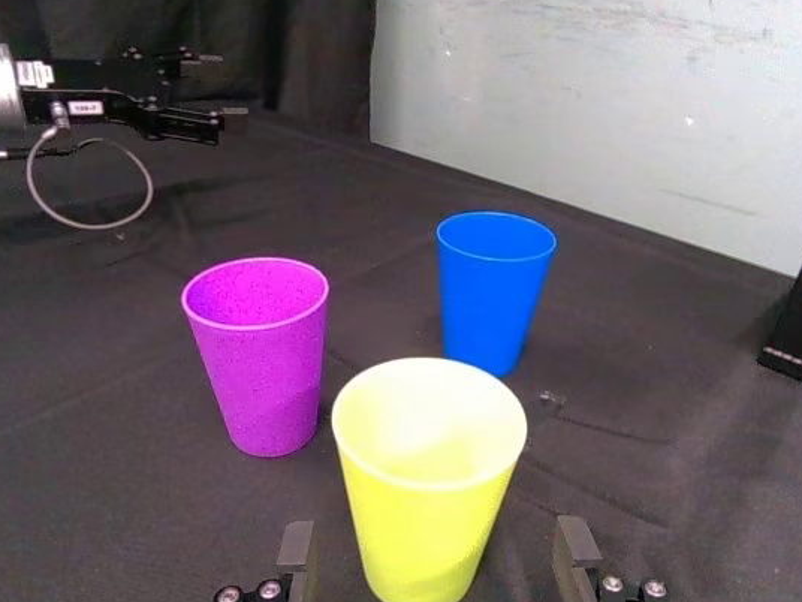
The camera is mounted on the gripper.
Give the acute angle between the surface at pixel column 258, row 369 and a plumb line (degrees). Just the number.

8

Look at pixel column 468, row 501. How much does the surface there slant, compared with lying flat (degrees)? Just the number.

82

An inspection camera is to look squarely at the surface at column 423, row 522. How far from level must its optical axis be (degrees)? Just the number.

8

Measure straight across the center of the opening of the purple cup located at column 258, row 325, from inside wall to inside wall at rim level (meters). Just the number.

0.061

